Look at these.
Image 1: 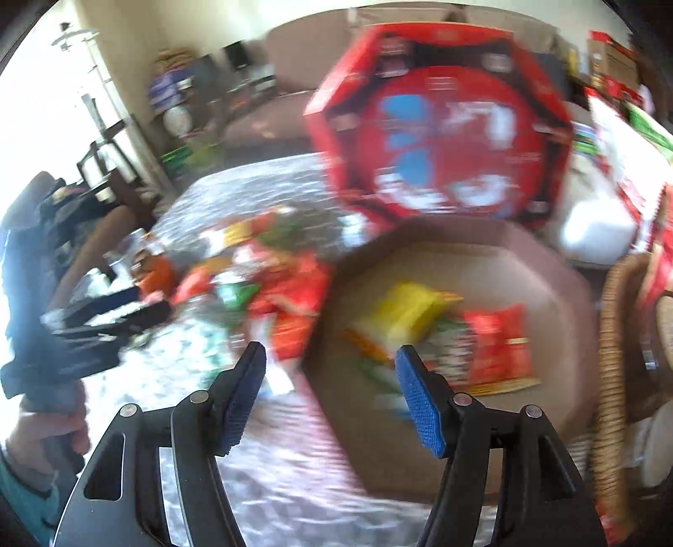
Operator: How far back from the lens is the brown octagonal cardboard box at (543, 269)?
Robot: 197 mm
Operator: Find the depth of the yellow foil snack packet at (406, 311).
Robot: 218 mm
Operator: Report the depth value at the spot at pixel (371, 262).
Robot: 266 mm
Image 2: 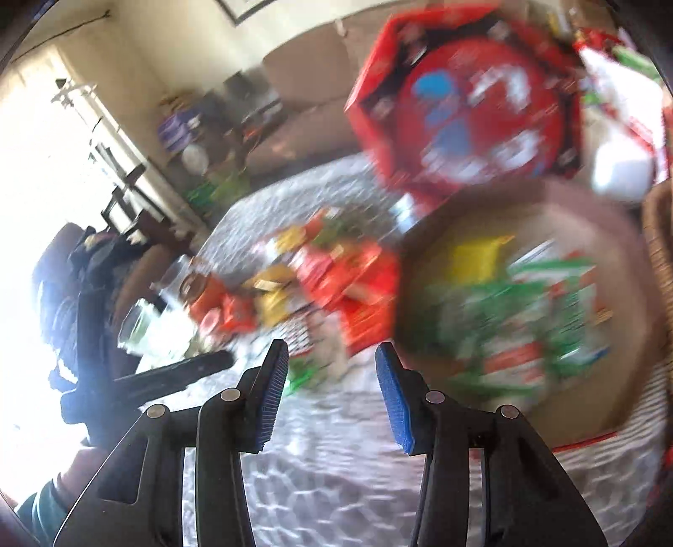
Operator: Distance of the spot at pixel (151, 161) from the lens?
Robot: 1109 mm
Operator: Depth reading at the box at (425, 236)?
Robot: 250 mm
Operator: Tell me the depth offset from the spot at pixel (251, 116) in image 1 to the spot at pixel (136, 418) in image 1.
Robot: -958 mm
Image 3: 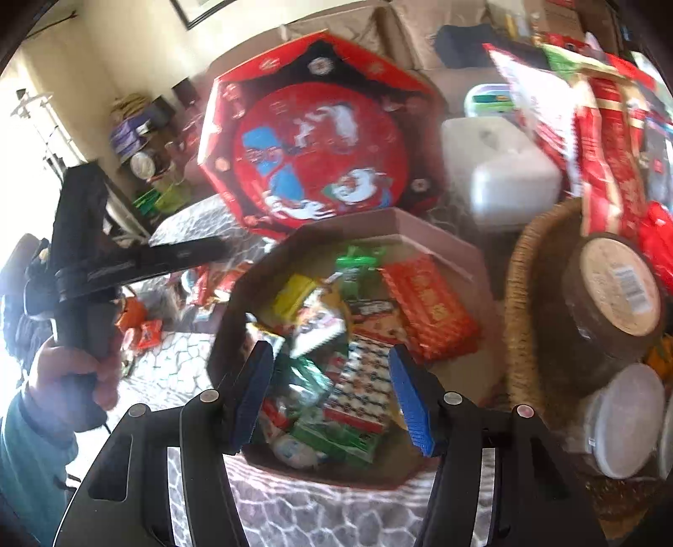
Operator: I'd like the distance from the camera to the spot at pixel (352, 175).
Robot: 242 mm
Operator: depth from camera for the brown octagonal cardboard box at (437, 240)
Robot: 236 mm
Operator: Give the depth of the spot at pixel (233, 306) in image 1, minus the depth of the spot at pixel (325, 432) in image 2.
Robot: 67 mm
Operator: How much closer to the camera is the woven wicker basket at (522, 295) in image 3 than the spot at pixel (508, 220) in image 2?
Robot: 91 mm
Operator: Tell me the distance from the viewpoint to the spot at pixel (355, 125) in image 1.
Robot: 202 mm
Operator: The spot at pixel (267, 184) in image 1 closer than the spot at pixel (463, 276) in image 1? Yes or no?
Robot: No
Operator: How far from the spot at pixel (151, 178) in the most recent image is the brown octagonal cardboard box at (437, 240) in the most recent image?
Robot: 1782 mm
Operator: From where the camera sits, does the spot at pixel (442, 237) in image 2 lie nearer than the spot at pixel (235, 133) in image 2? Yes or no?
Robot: Yes
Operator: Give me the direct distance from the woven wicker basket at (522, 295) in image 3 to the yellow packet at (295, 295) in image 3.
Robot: 218 mm
